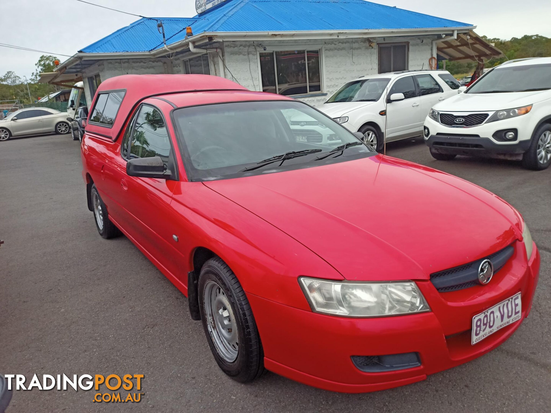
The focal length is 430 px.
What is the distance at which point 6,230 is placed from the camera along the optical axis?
5875 mm

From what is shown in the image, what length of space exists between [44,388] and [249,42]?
11.5m

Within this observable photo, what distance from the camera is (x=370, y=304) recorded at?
1.88 meters

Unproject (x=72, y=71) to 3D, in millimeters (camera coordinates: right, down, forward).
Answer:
(-8907, -5920, 18797)

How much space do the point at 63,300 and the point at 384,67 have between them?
14213 millimetres

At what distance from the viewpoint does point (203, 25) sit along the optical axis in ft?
43.4

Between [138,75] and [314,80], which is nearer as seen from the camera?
[138,75]

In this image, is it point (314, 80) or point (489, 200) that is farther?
point (314, 80)

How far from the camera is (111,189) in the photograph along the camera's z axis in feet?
14.1

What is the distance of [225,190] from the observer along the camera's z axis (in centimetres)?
267

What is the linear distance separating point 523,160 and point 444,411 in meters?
5.63

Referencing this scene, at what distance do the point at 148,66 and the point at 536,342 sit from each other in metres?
15.5

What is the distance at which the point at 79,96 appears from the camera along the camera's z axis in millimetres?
20344

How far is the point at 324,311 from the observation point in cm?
189

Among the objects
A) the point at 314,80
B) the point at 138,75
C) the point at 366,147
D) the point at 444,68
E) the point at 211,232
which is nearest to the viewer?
the point at 211,232

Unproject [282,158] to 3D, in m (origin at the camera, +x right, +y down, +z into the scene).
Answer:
(0.05, -0.35, 3.12)

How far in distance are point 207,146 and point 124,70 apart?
13.8 m

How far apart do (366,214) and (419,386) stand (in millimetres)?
1005

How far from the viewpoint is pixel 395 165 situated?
325cm

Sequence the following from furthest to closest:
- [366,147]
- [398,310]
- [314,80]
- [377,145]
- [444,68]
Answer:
[444,68]
[314,80]
[377,145]
[366,147]
[398,310]

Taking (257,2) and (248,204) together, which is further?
(257,2)

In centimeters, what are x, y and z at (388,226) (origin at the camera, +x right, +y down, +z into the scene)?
(58, 10, 220)

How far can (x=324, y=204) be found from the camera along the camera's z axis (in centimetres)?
245
